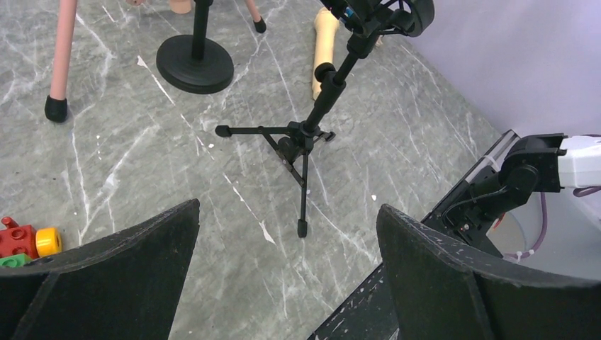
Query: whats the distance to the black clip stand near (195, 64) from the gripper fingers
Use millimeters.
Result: 366 millimeters
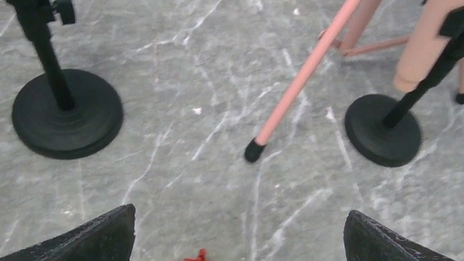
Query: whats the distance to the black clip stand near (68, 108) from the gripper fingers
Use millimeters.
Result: 324 millimeters
